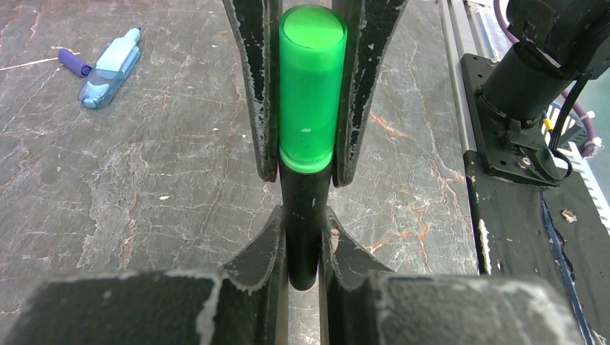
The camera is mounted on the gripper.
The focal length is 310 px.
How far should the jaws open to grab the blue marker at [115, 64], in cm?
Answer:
2.7 centimeters
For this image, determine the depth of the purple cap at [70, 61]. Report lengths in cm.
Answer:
26.3 centimeters
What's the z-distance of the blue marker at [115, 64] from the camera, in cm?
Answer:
26.5 centimeters
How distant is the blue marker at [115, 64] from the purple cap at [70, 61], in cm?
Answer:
3.7 centimeters
